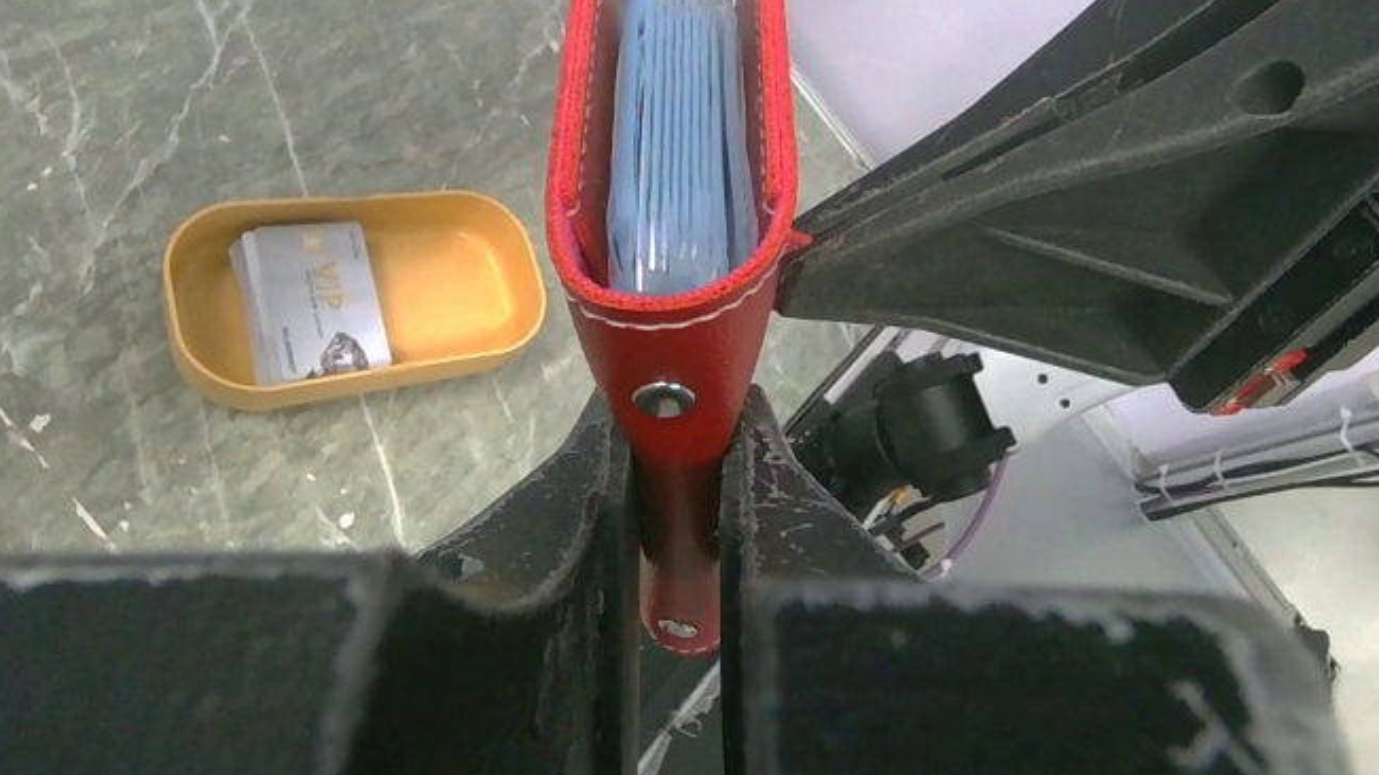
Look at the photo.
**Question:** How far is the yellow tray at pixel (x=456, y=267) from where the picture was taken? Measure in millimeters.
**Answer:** The depth is 553 millimeters.

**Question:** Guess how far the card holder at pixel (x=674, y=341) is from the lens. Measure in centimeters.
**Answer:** 9.1 centimeters or so.

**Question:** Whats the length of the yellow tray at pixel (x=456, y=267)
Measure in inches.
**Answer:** 7.6 inches, roughly.

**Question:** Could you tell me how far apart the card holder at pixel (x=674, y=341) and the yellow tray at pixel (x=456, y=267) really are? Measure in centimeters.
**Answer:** Straight line: 49.0 centimeters.

